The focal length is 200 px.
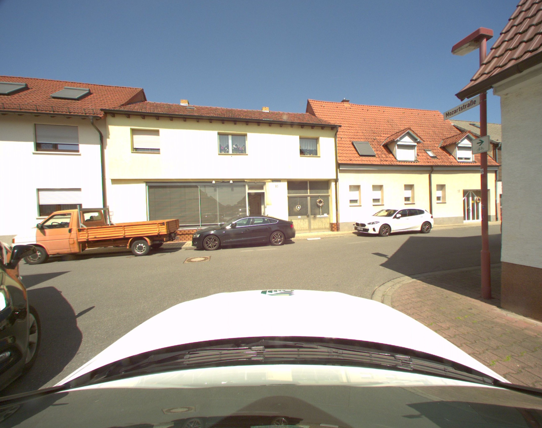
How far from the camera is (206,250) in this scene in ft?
27.9

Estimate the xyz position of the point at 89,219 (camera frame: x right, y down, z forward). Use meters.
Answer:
(-7.49, 0.26, 8.19)

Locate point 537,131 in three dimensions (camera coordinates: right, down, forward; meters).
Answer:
(3.40, -1.03, 2.63)

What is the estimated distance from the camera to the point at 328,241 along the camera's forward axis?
960 cm

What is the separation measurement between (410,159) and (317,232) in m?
8.47

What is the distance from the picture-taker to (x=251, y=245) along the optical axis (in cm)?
936

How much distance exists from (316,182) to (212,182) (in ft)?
20.6

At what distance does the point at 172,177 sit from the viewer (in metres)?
10.6

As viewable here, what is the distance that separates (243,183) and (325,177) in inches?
199

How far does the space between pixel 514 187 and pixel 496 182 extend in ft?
0.67

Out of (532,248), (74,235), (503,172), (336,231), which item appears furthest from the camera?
(336,231)

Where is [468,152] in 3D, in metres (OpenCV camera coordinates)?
(3.35, -1.03, 3.51)

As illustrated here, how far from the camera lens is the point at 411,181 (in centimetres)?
1393

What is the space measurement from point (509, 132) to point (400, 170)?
12.1m

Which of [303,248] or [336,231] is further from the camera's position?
[336,231]

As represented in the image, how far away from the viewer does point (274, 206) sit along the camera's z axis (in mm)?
11995

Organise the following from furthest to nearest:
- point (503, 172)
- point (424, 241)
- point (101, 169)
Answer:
point (101, 169) → point (424, 241) → point (503, 172)

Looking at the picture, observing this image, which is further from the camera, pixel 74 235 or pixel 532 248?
pixel 74 235

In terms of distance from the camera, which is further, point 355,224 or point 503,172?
point 355,224

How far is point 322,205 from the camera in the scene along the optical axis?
13007 millimetres

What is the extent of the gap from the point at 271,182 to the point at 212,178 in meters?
3.32

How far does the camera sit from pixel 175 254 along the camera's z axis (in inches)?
305

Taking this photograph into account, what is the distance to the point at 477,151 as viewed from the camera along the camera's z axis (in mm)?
3380
